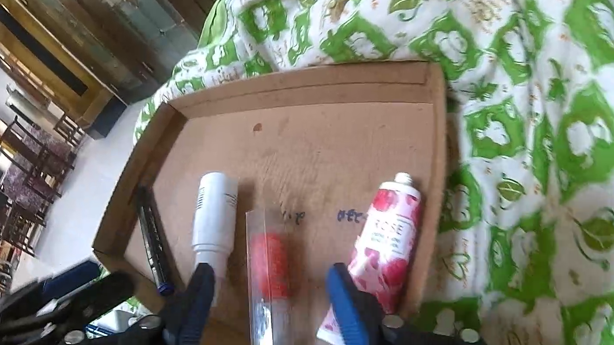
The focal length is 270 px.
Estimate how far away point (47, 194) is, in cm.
236.6
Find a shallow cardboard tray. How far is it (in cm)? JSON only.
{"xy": [308, 141], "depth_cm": 22.3}
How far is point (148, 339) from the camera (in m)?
0.066
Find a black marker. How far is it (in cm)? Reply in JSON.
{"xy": [144, 197], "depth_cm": 29.6}
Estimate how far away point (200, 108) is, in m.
0.315
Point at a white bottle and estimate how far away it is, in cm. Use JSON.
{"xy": [215, 214], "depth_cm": 19.9}
